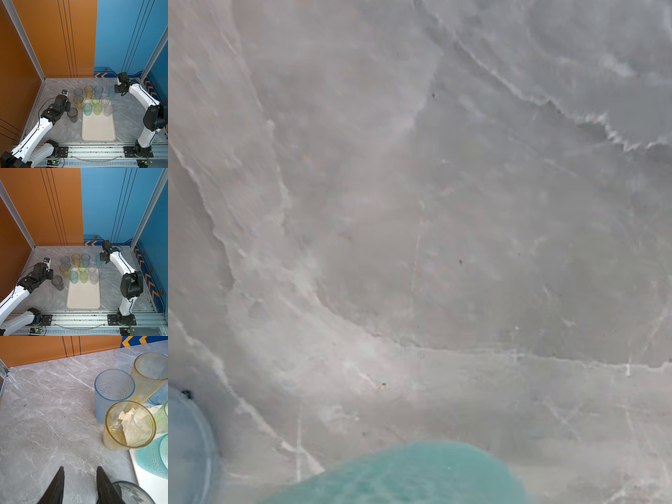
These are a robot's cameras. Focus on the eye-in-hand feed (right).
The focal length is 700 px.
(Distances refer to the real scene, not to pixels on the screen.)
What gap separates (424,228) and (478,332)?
4.2cm

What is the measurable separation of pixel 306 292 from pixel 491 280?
0.068m

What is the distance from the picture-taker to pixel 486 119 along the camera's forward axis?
0.276 meters

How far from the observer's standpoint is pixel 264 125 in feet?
0.972

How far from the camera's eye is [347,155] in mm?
286

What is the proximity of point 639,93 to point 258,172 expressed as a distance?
0.476ft

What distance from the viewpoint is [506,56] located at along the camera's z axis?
0.918 feet

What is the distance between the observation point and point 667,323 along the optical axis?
0.796ft

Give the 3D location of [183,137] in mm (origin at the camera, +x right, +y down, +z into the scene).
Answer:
(-82, -37, 303)

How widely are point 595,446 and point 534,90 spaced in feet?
0.418

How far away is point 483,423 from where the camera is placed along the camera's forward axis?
25.1 cm

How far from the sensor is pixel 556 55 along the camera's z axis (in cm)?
27.5

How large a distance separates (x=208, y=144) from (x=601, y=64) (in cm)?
15.0

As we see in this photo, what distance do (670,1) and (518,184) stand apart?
0.089 metres

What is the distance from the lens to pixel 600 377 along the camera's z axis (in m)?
0.244

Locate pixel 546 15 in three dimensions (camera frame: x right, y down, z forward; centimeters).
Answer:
(5.1, -8.4, 28.0)

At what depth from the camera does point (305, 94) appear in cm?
29.5

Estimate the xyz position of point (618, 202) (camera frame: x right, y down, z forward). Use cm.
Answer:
(7.4, -1.8, 25.7)
